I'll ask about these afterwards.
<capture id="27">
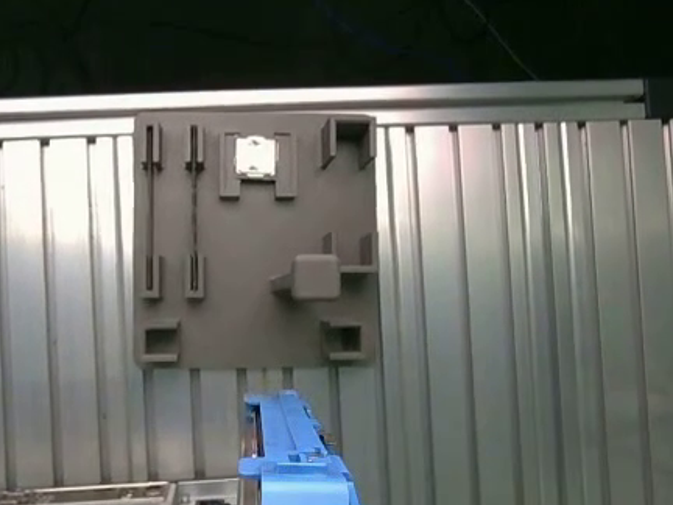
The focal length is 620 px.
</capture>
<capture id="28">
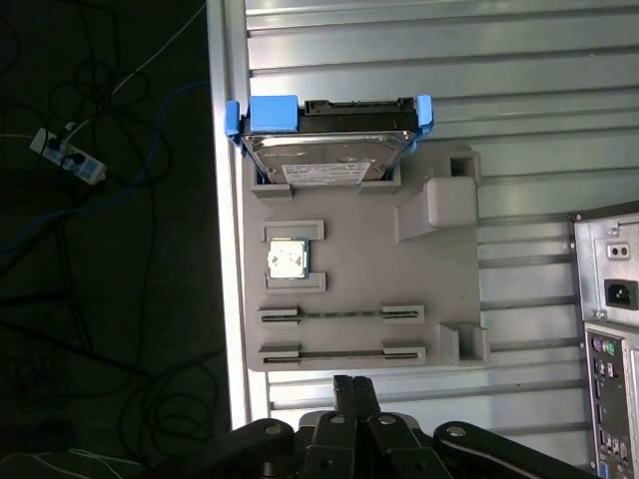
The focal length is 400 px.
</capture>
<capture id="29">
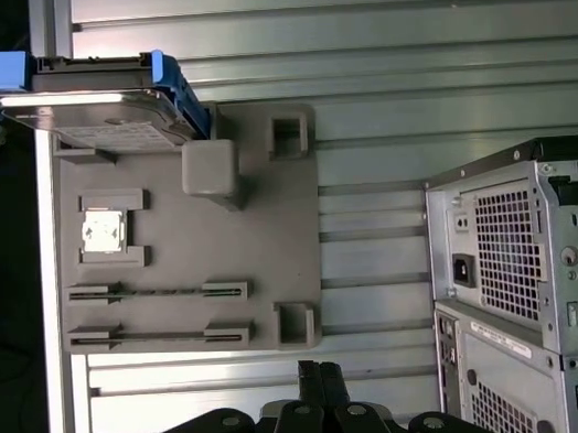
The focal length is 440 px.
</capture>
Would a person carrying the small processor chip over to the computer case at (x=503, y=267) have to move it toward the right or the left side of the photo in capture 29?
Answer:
right
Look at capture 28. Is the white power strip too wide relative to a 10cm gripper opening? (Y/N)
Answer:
N
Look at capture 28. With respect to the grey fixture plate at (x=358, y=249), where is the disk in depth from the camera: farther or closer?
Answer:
closer
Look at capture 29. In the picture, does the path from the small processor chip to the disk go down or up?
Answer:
up
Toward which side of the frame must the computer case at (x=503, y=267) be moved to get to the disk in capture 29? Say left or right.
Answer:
left
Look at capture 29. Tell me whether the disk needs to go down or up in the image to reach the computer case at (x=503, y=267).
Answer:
down
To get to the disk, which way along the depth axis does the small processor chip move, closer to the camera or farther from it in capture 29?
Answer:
closer
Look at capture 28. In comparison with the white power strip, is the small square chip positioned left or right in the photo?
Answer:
right
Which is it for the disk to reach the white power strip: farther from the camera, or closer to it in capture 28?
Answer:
farther
